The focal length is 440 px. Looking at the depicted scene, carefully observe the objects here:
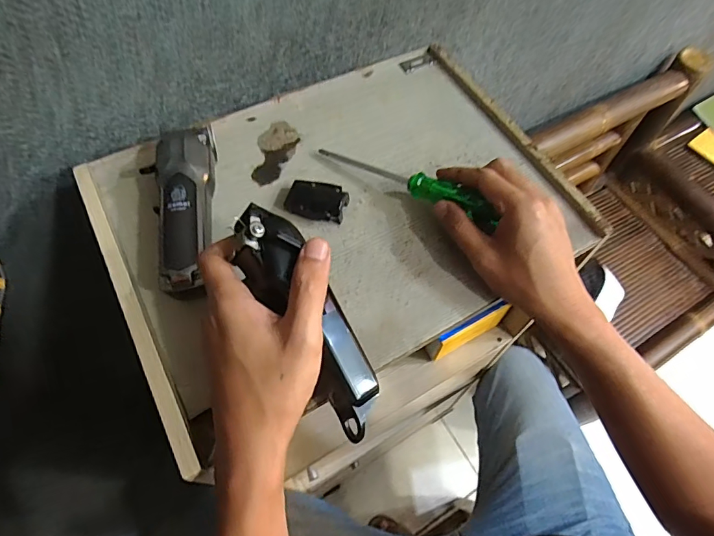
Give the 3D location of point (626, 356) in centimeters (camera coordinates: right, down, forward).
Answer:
(21.1, 6.9, 32.9)

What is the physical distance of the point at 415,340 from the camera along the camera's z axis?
1.159ft

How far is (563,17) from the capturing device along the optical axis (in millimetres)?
656

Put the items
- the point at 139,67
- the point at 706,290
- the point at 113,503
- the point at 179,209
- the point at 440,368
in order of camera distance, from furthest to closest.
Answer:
the point at 706,290 → the point at 113,503 → the point at 440,368 → the point at 139,67 → the point at 179,209

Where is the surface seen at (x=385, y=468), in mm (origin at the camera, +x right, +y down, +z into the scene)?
(75, 510, 1124)

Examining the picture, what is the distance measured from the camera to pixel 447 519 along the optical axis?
104.3 cm

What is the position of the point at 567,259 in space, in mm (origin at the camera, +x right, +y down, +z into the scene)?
(167, -7, 337)

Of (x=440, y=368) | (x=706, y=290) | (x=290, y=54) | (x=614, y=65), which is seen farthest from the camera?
(x=706, y=290)

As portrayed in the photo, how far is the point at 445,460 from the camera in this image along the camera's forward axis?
1140mm

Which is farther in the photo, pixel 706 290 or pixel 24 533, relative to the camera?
pixel 706 290

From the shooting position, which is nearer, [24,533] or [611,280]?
[24,533]

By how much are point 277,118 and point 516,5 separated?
1.261 ft

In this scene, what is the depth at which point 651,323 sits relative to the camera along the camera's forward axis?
3.119 ft

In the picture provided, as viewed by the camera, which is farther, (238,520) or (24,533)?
(24,533)

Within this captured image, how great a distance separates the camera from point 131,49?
409mm

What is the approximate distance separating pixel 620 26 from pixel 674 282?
62.5 cm

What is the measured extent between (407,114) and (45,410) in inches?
25.67

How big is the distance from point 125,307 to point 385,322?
7.97 inches

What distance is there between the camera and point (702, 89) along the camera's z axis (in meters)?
1.186

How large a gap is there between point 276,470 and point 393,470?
94.1cm

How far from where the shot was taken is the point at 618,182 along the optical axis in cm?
113.7

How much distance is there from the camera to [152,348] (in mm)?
347

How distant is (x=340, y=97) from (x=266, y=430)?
13.81 inches
